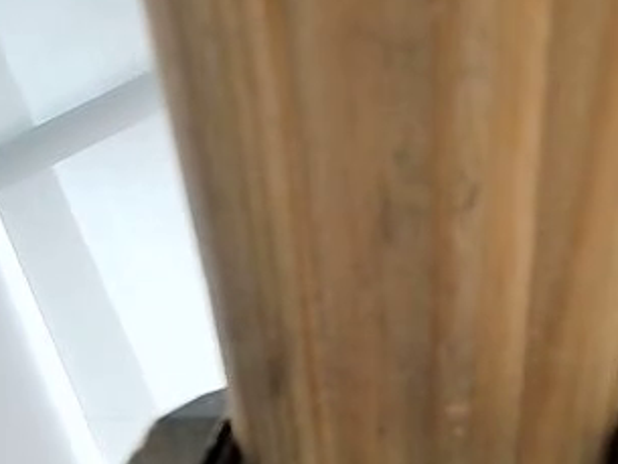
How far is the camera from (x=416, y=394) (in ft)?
0.197

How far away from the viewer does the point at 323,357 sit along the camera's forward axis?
0.061 m

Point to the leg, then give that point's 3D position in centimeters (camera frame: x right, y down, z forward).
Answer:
(418, 232), at (1.0, 0.0, 5.6)

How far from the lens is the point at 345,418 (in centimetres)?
6.2

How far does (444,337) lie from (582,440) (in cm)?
2.2

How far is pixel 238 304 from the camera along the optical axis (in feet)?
0.212

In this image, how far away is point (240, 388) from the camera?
6.8 centimetres

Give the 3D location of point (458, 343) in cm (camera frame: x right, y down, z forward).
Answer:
(1.5, 1.1, 5.8)

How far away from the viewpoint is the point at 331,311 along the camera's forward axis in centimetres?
6.0

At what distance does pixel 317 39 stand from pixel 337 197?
13 mm

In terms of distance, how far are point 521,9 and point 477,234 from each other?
0.72 inches

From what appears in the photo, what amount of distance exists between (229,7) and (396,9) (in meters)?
0.013

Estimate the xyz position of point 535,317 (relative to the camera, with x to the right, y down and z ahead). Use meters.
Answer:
(0.022, 0.008, 0.058)

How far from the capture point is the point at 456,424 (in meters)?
0.060

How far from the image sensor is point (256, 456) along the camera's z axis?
7.0 cm
